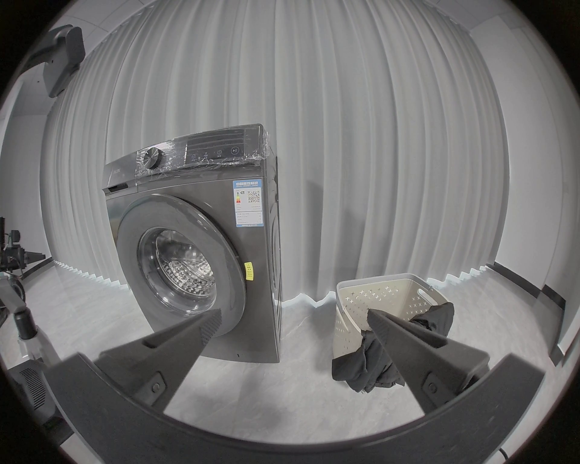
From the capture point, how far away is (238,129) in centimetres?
31.3

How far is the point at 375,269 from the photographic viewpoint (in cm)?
89.3

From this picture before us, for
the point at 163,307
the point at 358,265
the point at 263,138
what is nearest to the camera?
the point at 263,138

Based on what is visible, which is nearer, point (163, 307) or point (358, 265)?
point (163, 307)

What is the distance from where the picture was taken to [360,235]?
81.3 centimetres

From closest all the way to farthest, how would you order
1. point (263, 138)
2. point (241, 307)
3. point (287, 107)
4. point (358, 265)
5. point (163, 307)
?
point (263, 138) → point (241, 307) → point (163, 307) → point (287, 107) → point (358, 265)

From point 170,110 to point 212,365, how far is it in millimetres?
1338

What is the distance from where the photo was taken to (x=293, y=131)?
69.7 cm

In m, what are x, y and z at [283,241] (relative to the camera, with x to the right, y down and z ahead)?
(-0.037, 0.052, 0.824)

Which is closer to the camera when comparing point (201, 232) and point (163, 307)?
point (201, 232)

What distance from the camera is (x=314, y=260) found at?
2.897ft

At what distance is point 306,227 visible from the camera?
0.872m

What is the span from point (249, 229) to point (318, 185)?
49.8 cm

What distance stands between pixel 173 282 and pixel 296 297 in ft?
2.392

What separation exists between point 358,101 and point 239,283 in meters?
0.956

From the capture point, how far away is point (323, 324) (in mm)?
775

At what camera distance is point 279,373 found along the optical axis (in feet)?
1.674

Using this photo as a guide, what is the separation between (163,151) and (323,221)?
0.704m

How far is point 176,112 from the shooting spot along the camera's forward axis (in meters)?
0.633

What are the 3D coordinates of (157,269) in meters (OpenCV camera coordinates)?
(-0.501, 0.144, 0.475)

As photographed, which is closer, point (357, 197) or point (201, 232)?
point (201, 232)

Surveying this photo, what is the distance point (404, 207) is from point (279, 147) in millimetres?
785

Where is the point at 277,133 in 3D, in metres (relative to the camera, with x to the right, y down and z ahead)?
(-0.062, -0.459, 0.658)
